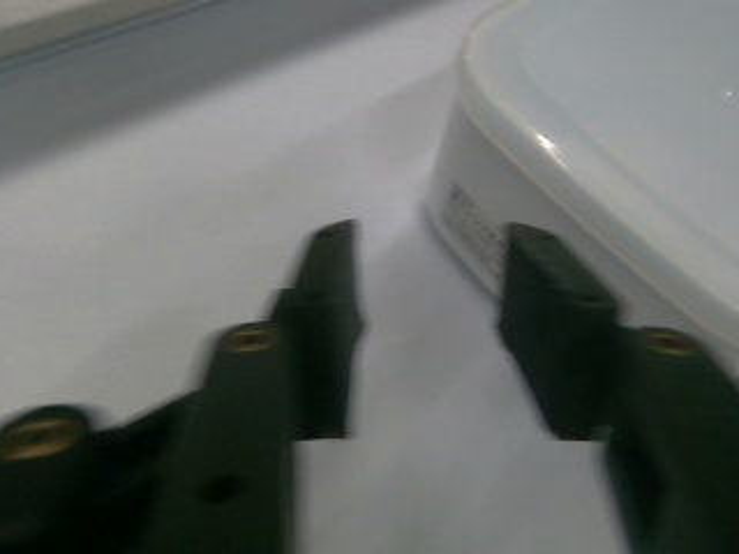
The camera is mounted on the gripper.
1. Let me know the depth of point [215, 188].
0.169 m
2. From the camera, how far is point [211, 391]?
0.068 m
3. Measure the straight-line distance from point [215, 188] to point [211, 391].
0.114 m
4. With point [211, 455] as zero, what's the depth of point [488, 358]?
0.094 m
